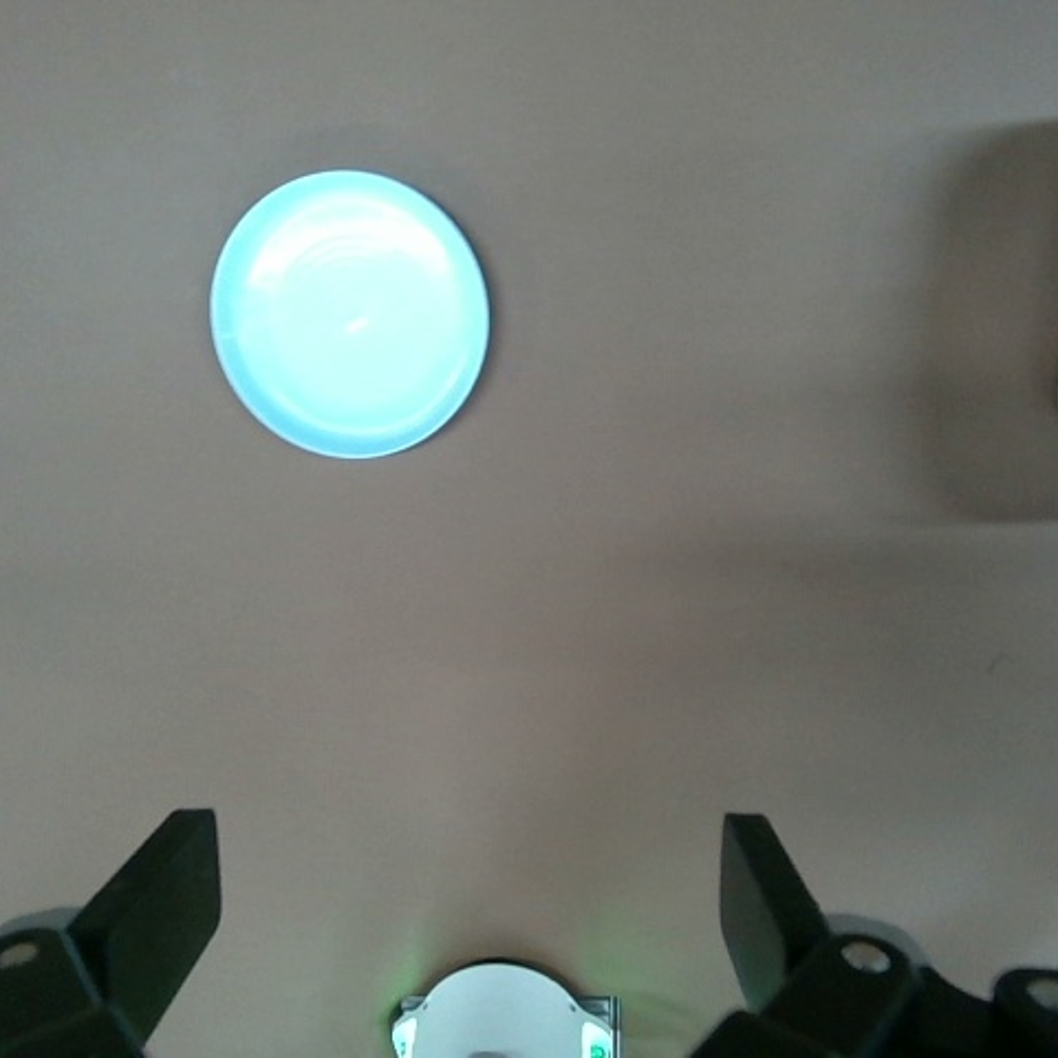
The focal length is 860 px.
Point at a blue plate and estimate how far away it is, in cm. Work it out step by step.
Location: (351, 314)
Endpoints: (350, 173), (350, 457)
Apparent size = 457 − 173 = 284 px
Actual size ≈ 18.4 cm
Distance = focal length × actual size / apparent size = 860 × 18.4 / 284 = 55.7 cm
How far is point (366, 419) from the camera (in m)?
0.592
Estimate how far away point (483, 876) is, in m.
0.700
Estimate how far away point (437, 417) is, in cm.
58.1
